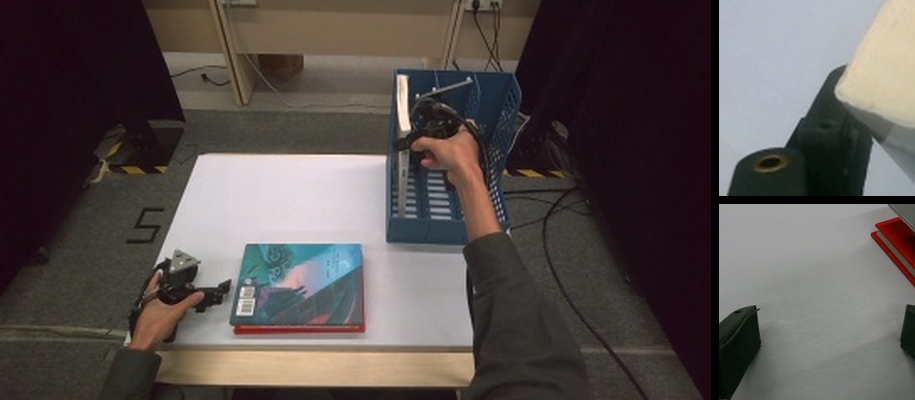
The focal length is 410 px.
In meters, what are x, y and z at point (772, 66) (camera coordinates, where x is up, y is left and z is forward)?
(0.031, 0.041, 0.408)

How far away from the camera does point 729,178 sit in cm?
37.5

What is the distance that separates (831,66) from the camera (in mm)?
384

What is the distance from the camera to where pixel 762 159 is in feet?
0.241

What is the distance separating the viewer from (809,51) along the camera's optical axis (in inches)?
15.77

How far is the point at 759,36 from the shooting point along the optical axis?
0.430m

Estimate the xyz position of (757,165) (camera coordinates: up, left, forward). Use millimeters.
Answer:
(-11, 9, 72)

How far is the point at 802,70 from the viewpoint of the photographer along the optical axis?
395 mm

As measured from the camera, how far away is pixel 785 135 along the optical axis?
373 millimetres

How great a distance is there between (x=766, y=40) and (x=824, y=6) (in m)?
0.067

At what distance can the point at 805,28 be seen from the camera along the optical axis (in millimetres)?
413

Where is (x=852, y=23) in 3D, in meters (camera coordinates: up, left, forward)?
(0.073, -0.035, 0.396)

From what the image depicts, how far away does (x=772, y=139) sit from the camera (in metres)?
0.376
